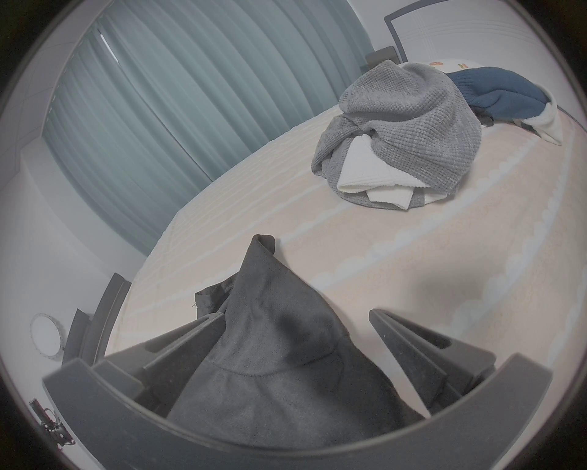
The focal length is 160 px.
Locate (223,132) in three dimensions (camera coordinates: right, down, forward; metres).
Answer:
(-0.526, -0.774, 1.013)

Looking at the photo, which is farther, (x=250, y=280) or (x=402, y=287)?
(x=250, y=280)

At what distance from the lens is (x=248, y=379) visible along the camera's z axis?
0.092 m

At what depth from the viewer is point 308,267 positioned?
0.149m

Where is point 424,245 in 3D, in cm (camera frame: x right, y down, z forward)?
(10.4, 0.8, 10.4)

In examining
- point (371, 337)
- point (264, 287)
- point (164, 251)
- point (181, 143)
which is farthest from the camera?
point (181, 143)

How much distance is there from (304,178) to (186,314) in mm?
299

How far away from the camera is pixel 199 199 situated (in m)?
0.830

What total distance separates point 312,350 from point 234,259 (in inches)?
6.73

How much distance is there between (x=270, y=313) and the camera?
0.404ft

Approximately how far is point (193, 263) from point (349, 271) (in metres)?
0.307

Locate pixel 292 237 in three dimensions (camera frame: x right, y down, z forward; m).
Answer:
(-0.001, 0.003, 0.190)

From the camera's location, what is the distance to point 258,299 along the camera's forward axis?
0.137m

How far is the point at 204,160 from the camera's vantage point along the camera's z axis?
1.122 m

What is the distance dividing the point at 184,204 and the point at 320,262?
5.395 feet

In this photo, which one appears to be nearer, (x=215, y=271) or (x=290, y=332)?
(x=290, y=332)

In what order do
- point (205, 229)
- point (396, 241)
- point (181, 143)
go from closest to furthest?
1. point (396, 241)
2. point (205, 229)
3. point (181, 143)

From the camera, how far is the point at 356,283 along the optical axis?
116 mm

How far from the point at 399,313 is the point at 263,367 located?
102 mm

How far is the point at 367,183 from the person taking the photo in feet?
0.455

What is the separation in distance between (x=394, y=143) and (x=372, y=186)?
4.3 cm

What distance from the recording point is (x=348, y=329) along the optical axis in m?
0.097

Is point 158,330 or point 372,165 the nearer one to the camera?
point 372,165
